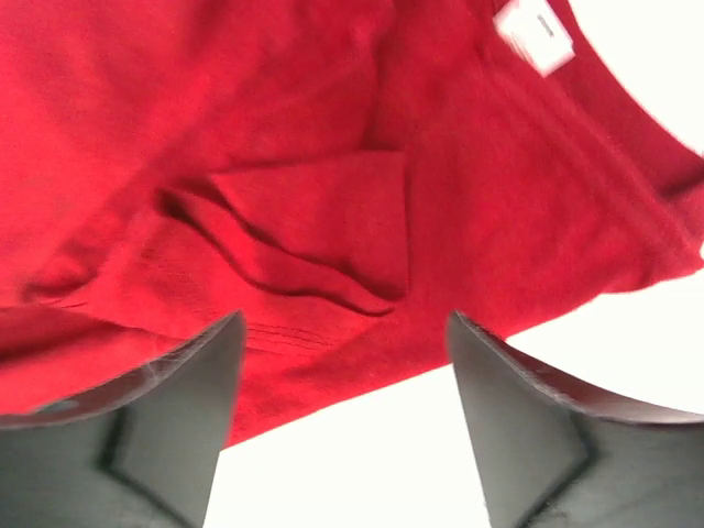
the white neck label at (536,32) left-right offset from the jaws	Right 0.072 metres.
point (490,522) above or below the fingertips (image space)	Below.
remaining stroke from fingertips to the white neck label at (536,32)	0.088 metres.
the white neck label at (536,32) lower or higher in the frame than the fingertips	Higher.
